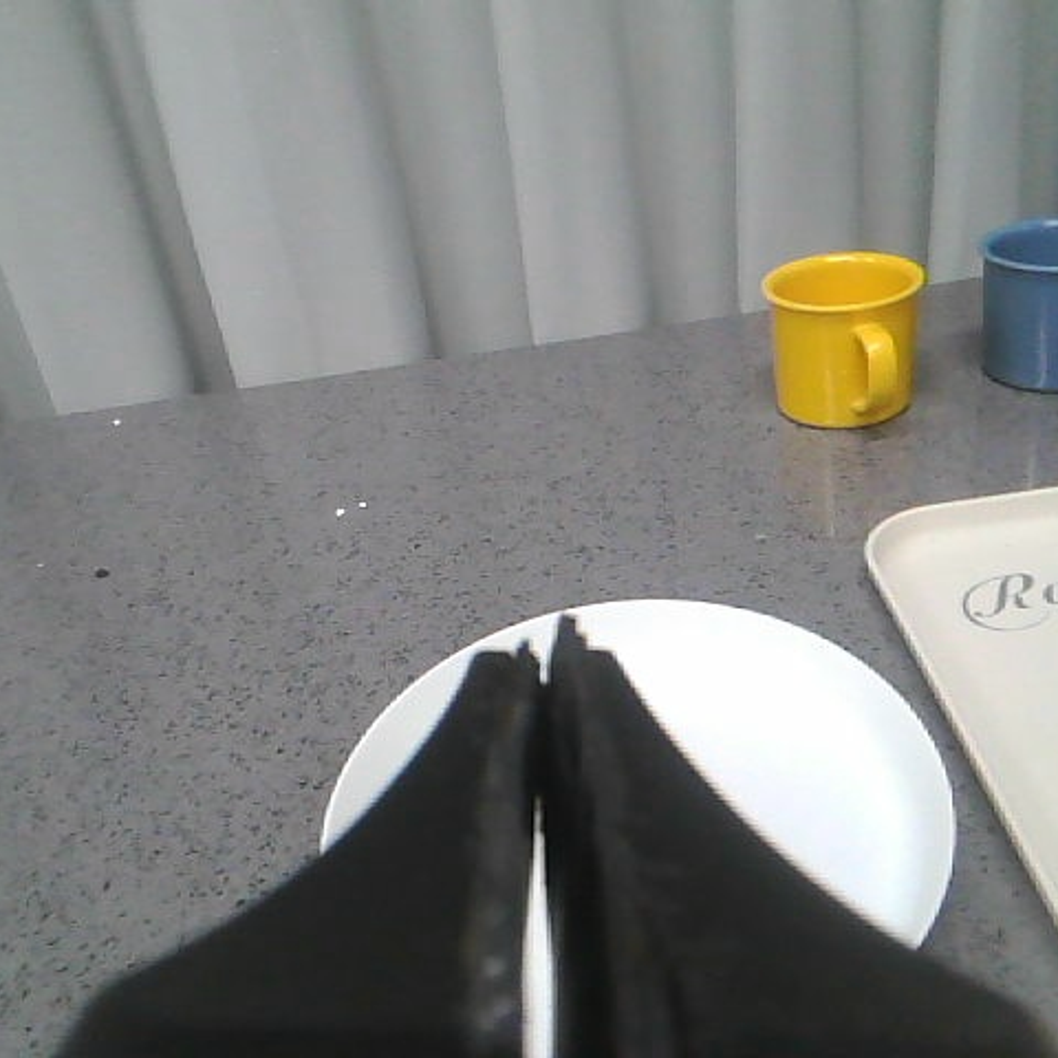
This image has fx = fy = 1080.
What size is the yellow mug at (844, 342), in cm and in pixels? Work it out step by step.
Actual size ≈ 9.4 cm
Edges: (844, 252), (844, 426)
Size in pixels = 426 − 252 = 174 px
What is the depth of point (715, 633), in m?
0.397
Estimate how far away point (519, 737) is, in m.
0.101
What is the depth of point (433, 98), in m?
0.656
